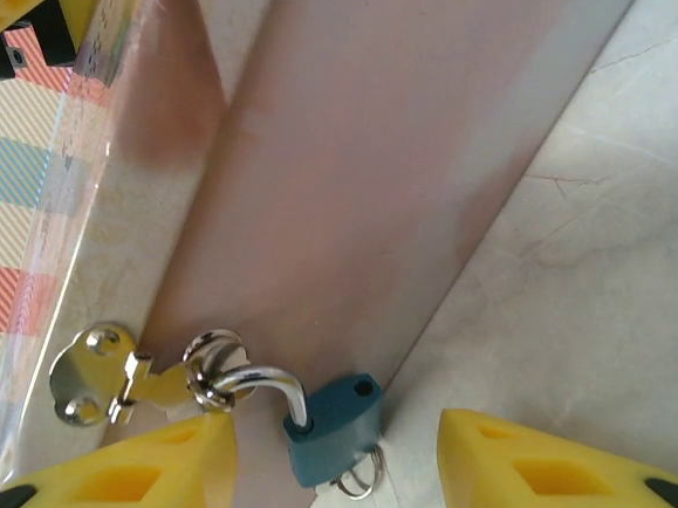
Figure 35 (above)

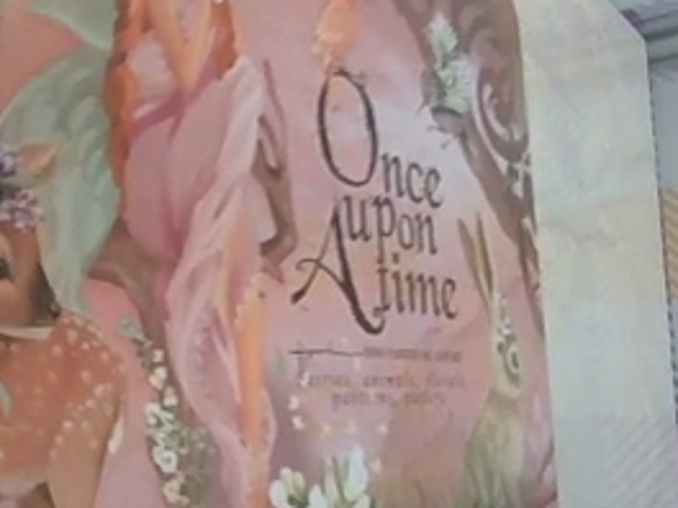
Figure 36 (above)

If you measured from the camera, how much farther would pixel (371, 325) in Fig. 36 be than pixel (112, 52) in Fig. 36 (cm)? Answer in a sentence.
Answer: The additional distance from the camera to pixel (371, 325) in Fig. 36, beyond pixel (112, 52) in Fig. 36, is 6.4 cm.
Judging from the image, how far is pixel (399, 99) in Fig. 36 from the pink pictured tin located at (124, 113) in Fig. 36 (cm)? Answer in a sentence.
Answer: From pixel (399, 99) in Fig. 36 to the pink pictured tin located at (124, 113) in Fig. 36 it is 10.3 cm.
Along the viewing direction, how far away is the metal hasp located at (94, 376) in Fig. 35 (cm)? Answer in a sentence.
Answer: Along the camera's viewing axis, the metal hasp located at (94, 376) in Fig. 35 is 8.1 cm out.
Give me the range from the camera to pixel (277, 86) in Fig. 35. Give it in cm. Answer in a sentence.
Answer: Relative to the camera, pixel (277, 86) in Fig. 35 sits at a depth of 7.7 cm.
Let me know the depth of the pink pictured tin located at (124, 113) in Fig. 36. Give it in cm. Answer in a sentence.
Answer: Looking through the camera, the pink pictured tin located at (124, 113) in Fig. 36 is about 16.8 cm away.
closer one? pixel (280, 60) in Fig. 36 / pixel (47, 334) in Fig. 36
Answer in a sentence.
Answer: For pixel (280, 60) in Fig. 36 versus pixel (47, 334) in Fig. 36, closer to the camera is pixel (47, 334) in Fig. 36.
